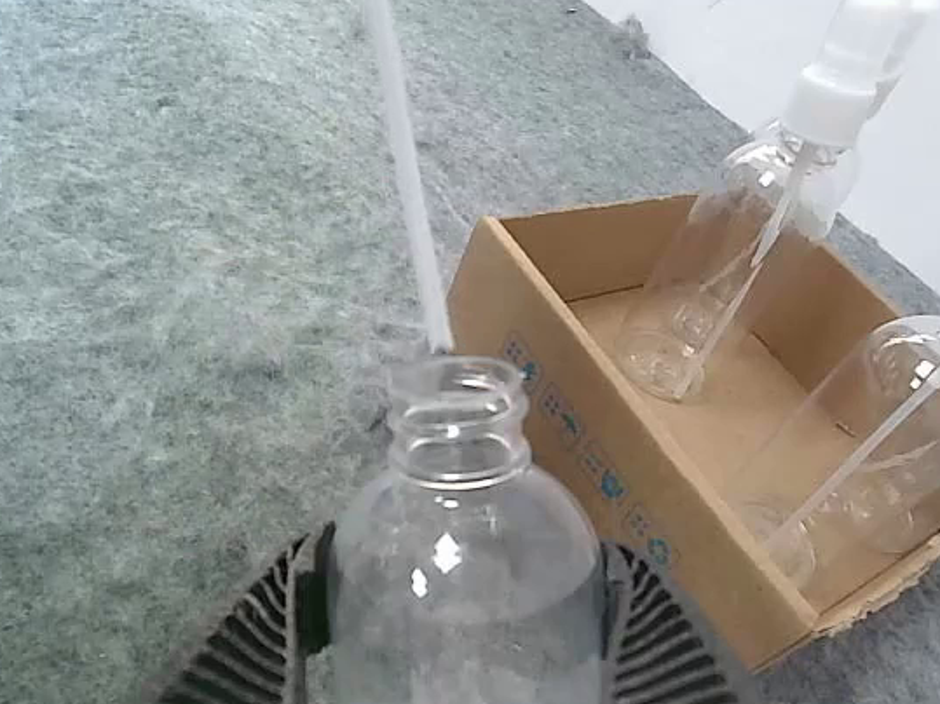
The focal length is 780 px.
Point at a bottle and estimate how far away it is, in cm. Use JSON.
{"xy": [466, 579], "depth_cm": 11.0}
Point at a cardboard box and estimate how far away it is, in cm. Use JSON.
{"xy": [564, 265], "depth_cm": 31.8}
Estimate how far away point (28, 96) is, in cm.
27.0
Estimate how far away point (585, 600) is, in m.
0.116
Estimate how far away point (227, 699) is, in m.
0.091
